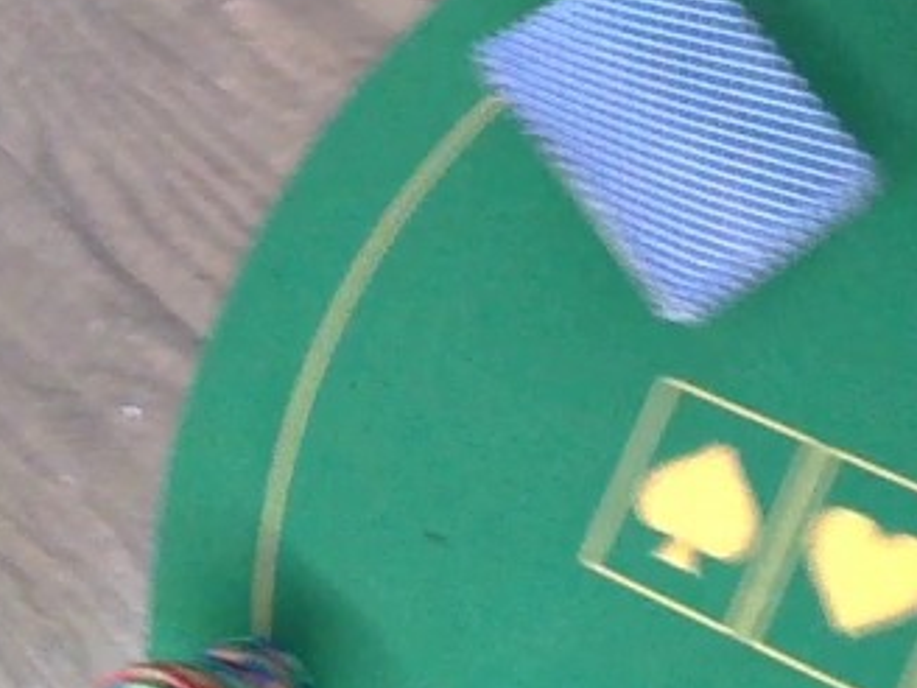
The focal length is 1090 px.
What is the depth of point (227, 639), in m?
0.32
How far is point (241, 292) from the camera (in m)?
0.33
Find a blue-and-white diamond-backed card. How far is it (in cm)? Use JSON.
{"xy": [691, 144], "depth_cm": 27.5}
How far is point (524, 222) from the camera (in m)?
0.32
